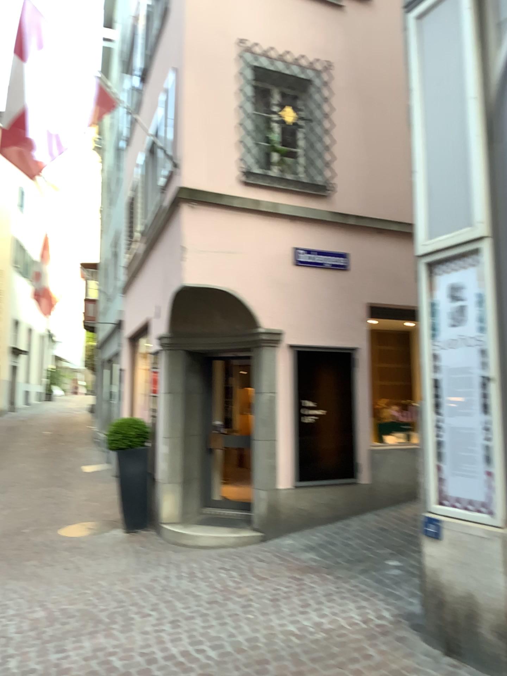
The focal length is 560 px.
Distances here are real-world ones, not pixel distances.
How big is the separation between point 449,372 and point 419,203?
1.07 m

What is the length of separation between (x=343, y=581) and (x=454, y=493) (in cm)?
157

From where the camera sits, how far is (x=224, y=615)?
3795 millimetres

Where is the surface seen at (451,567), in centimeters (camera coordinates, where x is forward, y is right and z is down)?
(318, 113, 135)

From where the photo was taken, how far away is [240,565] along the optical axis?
4906 millimetres

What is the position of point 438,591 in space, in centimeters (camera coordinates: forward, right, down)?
(326, 109, 152)

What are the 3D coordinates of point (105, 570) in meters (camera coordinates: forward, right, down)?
(4.82, -1.27, 2.07)

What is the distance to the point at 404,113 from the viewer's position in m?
4.83

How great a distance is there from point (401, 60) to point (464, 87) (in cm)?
143

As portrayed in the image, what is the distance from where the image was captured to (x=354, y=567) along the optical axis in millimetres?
4746

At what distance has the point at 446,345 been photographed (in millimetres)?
3395

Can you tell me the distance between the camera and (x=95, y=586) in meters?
4.43

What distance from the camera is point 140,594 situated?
4246mm

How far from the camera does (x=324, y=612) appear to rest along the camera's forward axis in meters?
3.78

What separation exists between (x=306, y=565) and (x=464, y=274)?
115 inches

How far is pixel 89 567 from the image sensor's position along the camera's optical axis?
489 centimetres
